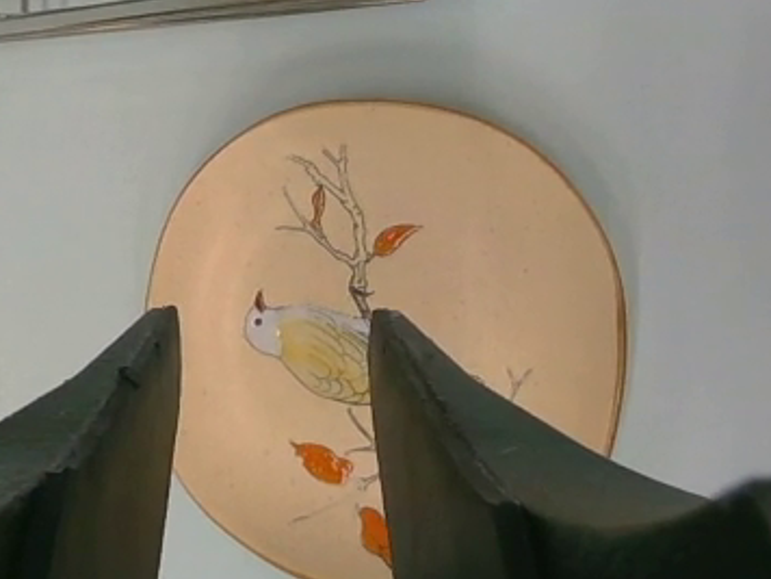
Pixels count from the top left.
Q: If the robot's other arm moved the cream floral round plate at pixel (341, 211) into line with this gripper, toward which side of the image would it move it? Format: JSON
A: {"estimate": "left"}
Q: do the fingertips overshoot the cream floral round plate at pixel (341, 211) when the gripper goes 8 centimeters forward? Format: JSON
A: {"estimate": false}
